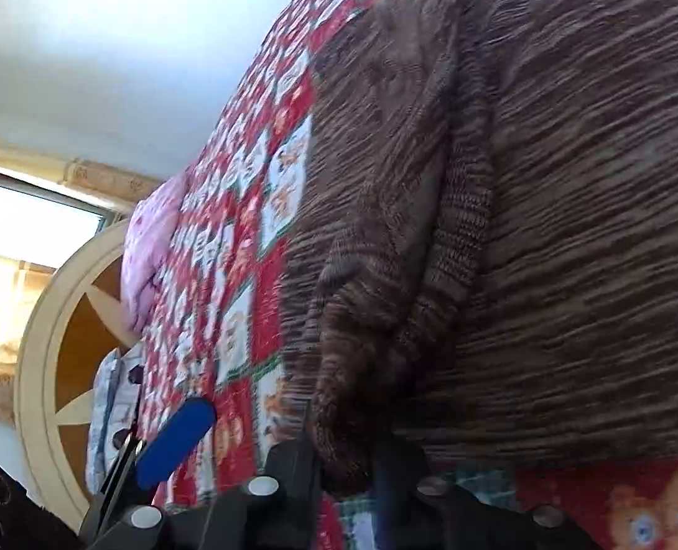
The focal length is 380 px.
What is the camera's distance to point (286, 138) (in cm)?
39.7

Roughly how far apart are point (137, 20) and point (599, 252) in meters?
2.434

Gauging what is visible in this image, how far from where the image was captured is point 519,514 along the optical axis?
6.3 cm

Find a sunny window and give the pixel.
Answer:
(20, 214)

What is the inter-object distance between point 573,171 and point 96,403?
1.380m

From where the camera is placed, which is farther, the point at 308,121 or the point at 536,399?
the point at 308,121

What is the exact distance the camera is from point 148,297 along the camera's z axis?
4.513ft

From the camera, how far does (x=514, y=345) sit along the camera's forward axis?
10.2 centimetres

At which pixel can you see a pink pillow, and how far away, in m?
(150,252), 1.341 m

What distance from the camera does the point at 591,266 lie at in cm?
8.7

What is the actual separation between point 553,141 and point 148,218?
63.54 inches

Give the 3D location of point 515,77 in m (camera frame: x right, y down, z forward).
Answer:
(0.067, -0.078, 0.122)

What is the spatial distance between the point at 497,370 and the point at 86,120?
2.730 metres

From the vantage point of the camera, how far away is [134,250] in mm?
1410

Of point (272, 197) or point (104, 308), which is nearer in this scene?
point (272, 197)

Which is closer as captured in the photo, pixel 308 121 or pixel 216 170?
pixel 308 121

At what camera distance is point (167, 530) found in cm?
6.2

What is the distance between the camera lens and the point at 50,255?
1589 millimetres

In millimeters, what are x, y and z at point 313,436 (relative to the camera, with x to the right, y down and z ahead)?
(-7, 43, 97)

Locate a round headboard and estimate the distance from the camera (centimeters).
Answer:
(69, 345), 131.8 centimeters
